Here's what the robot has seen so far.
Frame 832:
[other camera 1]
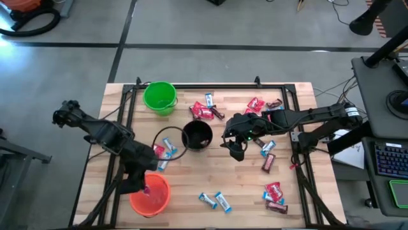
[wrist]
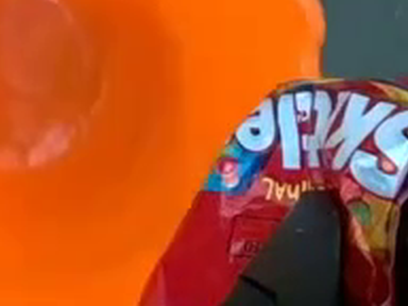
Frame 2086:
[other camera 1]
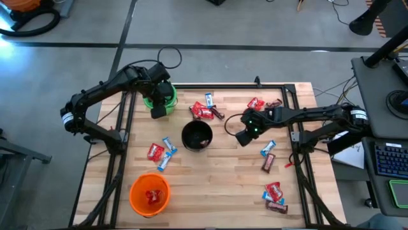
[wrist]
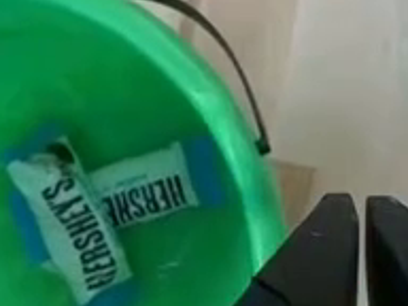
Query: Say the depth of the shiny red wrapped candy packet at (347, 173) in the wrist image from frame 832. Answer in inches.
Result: About 3.9 inches
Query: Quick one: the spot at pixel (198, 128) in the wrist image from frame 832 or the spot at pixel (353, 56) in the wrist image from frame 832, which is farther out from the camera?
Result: The spot at pixel (353, 56) in the wrist image from frame 832
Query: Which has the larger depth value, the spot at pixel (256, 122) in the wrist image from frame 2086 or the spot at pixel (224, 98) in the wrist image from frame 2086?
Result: The spot at pixel (256, 122) in the wrist image from frame 2086
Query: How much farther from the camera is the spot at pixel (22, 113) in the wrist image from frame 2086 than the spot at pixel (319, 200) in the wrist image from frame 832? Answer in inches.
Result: 8.0 inches
